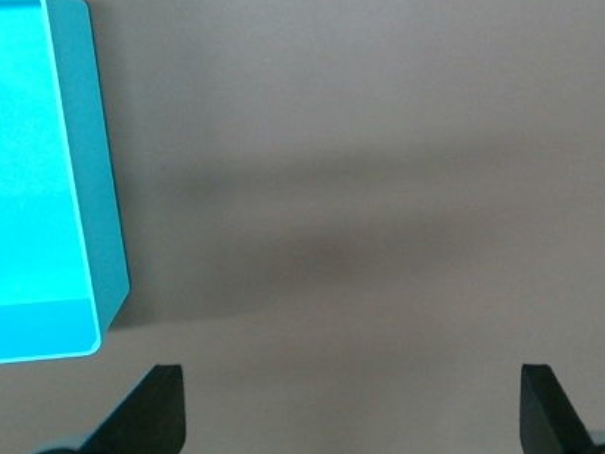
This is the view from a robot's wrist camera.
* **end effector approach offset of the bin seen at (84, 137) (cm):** 34.4
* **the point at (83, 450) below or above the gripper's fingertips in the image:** below
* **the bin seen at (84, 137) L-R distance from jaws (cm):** 26.1 left
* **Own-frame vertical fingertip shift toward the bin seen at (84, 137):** up
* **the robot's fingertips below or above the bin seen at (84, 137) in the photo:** below
